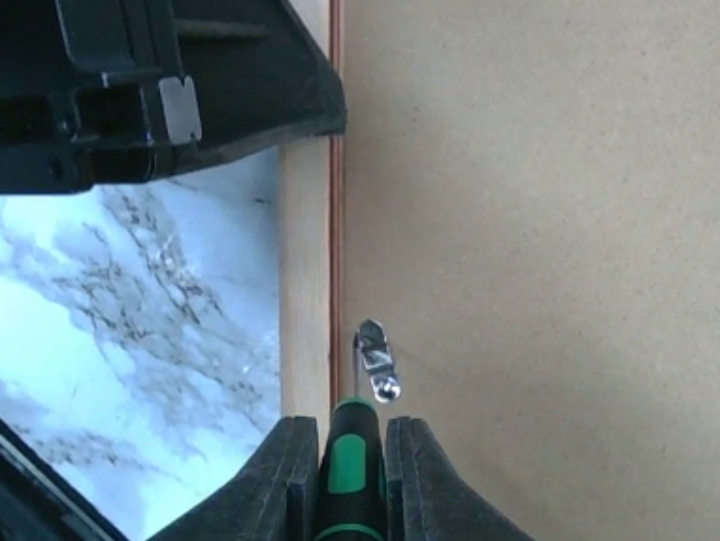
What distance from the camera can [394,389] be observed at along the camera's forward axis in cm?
20.7

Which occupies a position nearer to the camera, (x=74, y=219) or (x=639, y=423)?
(x=639, y=423)

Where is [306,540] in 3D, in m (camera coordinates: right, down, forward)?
(-0.006, 0.031, 0.083)

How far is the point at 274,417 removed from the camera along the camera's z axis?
0.22 m

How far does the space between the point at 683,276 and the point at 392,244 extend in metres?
0.08

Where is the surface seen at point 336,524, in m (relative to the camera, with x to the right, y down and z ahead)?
(-0.003, 0.033, 0.093)

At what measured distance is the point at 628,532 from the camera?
19.3cm

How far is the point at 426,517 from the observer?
0.293 feet

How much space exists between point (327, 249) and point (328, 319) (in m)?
0.02

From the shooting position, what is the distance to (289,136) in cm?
17.6

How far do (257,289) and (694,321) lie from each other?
124mm

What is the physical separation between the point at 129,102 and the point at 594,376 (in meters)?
0.14

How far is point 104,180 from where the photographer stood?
0.13 m

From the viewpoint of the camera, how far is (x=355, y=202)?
0.21m

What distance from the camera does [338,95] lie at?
0.19 m

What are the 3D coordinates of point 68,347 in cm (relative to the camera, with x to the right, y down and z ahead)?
(-9.3, 2.5, 23.9)

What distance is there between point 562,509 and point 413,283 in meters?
0.07

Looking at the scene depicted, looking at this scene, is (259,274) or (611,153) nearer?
(611,153)

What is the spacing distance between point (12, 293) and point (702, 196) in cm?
21.0

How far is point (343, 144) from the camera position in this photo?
0.21m
